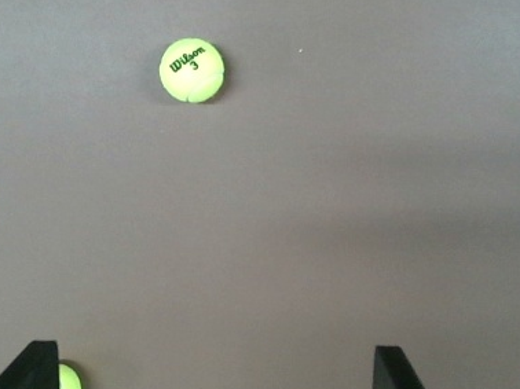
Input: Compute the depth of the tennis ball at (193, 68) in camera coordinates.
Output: about 547 millimeters
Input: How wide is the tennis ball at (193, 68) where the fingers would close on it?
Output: about 66 millimeters
